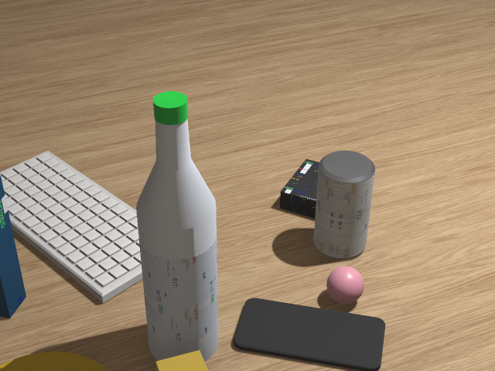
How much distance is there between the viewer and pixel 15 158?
3.801 ft

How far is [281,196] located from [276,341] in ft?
0.811

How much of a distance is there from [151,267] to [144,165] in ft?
1.304

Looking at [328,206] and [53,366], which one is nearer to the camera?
[53,366]

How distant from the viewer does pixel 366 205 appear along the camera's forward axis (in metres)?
0.944

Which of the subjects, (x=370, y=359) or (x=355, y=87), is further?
(x=355, y=87)

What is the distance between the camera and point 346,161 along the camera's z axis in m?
0.940

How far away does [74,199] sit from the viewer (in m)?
1.054

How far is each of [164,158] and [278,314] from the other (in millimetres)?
268

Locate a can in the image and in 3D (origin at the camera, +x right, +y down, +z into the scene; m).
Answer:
[343,203], at (0.112, 0.021, 0.928)

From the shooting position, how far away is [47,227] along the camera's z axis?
1.002 m

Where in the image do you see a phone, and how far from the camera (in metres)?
(311,334), 0.868 metres

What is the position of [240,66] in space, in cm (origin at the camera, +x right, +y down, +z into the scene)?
(-1.2, -20.9, 140.0)

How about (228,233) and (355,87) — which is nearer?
(228,233)

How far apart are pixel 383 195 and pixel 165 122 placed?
481 mm

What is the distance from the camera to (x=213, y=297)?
81.1 centimetres

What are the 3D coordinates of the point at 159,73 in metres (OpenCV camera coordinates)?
(-0.152, -0.193, 1.377)

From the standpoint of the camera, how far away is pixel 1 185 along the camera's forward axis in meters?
0.828

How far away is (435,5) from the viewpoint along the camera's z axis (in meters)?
1.627
